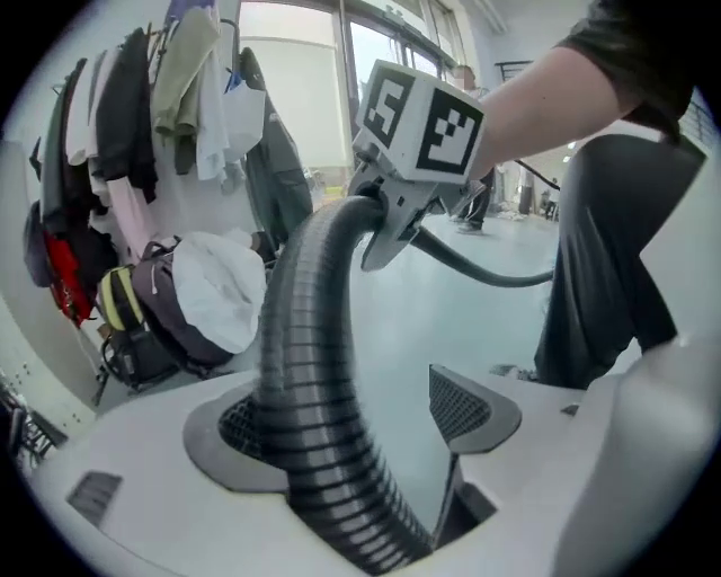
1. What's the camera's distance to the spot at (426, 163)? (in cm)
Approximately 9.7 centimeters
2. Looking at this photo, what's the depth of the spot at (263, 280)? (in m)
Approximately 0.615 meters
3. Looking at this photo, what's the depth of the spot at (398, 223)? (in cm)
Approximately 15.1 centimeters
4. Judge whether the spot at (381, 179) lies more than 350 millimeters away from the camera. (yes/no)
No
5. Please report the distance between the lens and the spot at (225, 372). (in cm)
Approximately 43.0 centimeters
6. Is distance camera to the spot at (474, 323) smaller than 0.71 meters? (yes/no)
Yes
